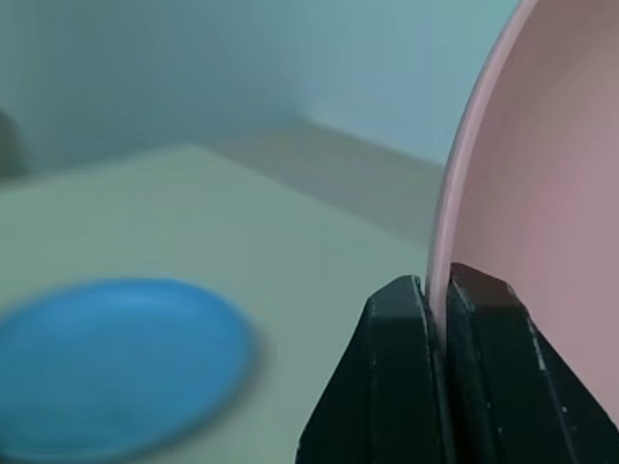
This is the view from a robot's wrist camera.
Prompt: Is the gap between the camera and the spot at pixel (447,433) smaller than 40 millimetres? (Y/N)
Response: N

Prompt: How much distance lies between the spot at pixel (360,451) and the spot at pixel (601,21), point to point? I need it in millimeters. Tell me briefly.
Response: 93 millimetres or so.

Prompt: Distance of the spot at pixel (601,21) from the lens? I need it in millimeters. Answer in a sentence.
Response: The depth is 114 millimetres.

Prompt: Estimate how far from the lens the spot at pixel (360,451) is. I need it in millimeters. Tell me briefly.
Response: 63 millimetres from the camera.

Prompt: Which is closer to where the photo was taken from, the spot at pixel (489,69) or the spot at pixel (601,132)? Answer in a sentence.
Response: The spot at pixel (489,69) is in front.

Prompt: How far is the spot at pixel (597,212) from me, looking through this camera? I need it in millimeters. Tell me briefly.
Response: Roughly 119 millimetres from the viewpoint.

